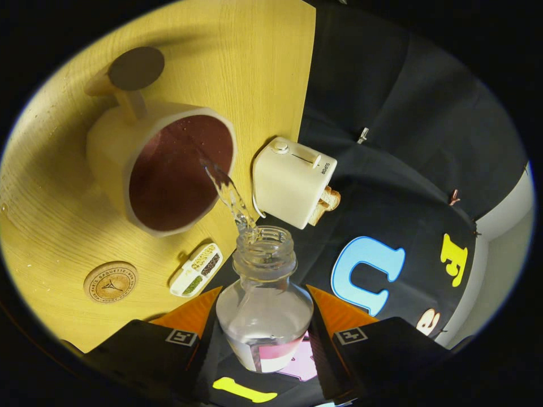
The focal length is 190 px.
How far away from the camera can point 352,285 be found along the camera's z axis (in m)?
0.546

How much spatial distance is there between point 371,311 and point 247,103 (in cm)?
78.8

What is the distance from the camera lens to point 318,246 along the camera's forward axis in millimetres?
621

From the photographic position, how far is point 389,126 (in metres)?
0.765

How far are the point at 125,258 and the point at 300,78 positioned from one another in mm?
570

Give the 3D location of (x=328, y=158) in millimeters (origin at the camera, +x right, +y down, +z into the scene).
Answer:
(125, -113, 380)

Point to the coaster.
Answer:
(111,281)

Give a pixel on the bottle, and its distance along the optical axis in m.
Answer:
(264, 299), 0.091 m

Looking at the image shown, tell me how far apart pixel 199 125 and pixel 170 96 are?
0.381 ft

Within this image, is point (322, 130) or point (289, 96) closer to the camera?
point (289, 96)

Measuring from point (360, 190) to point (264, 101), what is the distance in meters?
0.648

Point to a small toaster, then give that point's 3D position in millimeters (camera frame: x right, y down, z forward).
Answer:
(291, 181), at (39, -51, 361)

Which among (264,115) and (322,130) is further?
(322,130)

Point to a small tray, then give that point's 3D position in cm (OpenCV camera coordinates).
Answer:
(196, 269), at (-15.7, 15.9, 34.3)

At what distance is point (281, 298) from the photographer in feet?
0.305

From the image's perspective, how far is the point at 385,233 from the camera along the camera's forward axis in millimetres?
660

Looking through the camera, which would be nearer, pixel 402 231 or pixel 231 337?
pixel 231 337

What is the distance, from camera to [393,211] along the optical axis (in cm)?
72.6

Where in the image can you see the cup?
(158, 169)

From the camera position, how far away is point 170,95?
0.464 ft

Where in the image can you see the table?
(70,237)

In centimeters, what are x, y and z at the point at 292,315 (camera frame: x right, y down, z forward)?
(1.2, 7.2, 8.6)

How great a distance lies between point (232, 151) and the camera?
114 millimetres
